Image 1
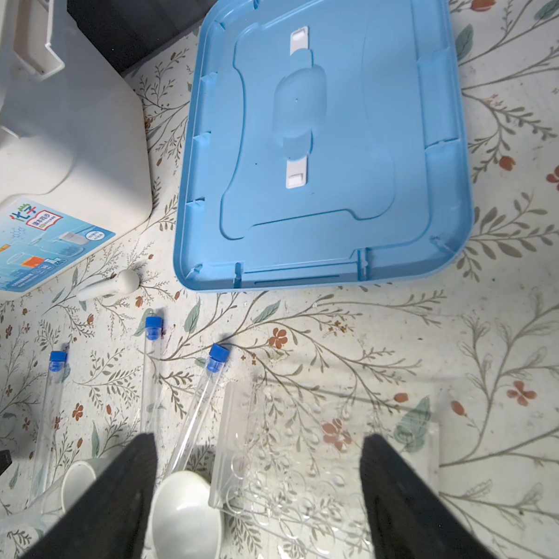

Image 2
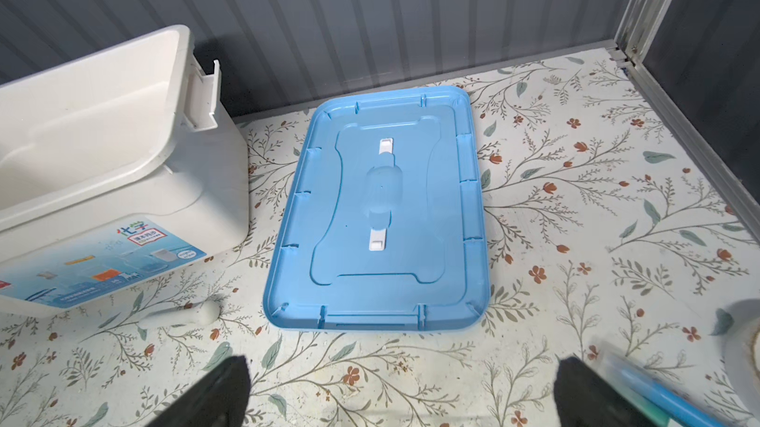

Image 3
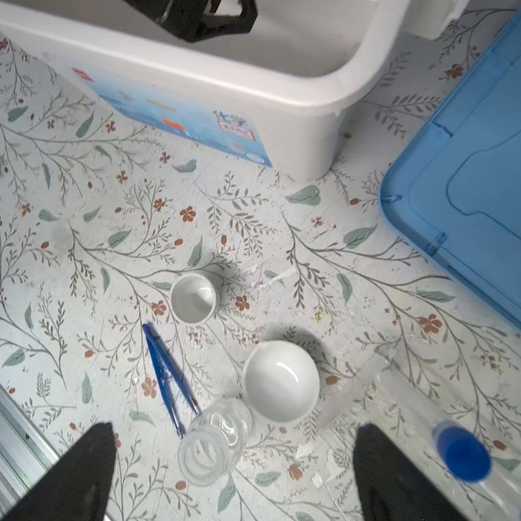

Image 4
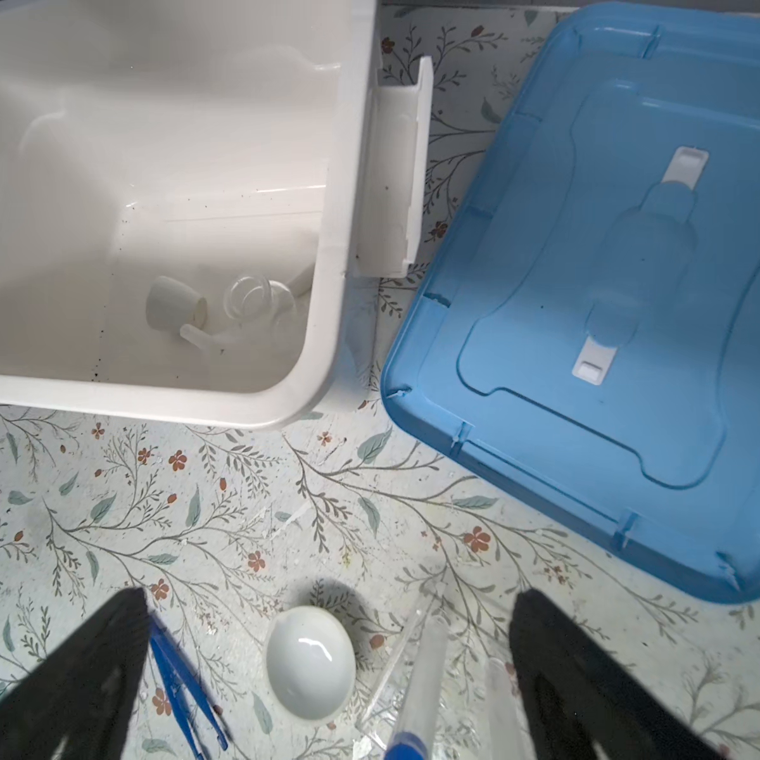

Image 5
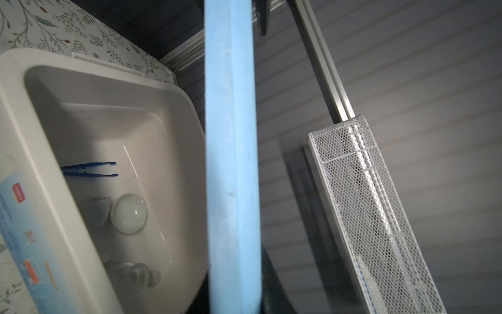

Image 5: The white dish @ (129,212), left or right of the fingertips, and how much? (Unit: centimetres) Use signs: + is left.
+20.7
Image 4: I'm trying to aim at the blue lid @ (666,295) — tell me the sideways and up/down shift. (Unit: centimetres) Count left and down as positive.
(-22.0, -0.4)
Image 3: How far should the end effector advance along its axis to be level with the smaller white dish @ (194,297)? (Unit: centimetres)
21.0
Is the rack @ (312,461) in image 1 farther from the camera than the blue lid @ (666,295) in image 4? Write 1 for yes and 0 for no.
0
